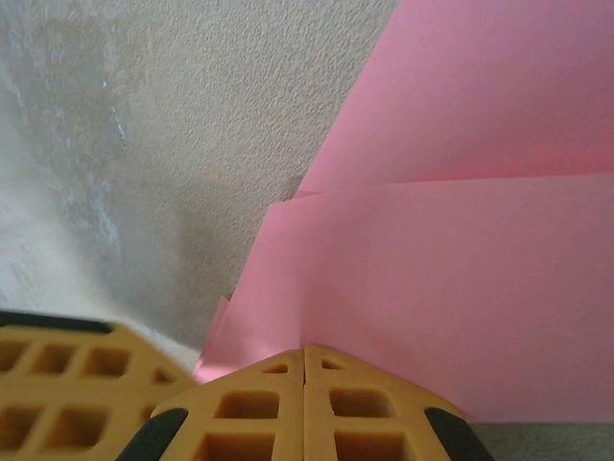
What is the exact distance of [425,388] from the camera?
71 millimetres

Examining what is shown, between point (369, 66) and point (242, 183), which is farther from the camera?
point (242, 183)

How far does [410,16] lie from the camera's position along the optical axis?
5.4 centimetres

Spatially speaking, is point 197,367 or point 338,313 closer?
point 338,313

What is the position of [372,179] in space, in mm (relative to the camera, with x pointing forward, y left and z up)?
(66, -12, 9)

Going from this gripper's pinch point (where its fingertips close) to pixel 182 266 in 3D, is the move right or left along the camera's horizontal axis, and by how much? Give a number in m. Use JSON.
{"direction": "left", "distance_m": 0.038}

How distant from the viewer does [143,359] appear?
0.098 m

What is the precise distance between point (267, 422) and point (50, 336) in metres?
0.070

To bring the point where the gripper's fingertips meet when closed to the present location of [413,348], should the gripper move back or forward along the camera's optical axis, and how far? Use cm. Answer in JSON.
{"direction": "back", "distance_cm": 2.3}

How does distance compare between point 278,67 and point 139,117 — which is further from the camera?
point 139,117

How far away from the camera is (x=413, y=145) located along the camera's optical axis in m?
0.060

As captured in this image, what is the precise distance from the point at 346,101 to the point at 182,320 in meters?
0.095

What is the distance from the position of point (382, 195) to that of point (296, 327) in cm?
4.3

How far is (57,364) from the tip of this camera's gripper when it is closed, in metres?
0.064

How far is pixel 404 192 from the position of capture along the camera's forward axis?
0.064 m

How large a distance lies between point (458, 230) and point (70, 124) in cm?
13.0

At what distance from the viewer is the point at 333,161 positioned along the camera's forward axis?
0.231 ft

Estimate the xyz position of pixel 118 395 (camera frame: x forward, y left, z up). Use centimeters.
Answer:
(8.7, 4.3, -3.9)

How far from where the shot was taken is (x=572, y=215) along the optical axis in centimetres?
5.1

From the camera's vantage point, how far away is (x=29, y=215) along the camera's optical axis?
18.8 centimetres

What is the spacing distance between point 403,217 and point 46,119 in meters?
0.140

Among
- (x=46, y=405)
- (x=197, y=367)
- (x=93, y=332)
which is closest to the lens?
(x=46, y=405)

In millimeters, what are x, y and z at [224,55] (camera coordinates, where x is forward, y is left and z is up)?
(78, 17, 36)

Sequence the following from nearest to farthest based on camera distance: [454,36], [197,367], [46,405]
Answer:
[454,36]
[46,405]
[197,367]

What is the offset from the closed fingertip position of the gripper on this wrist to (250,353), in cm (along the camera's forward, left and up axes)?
(1.2, 1.6, -0.1)

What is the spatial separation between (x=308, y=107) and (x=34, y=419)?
0.284ft

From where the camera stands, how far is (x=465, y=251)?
0.199ft
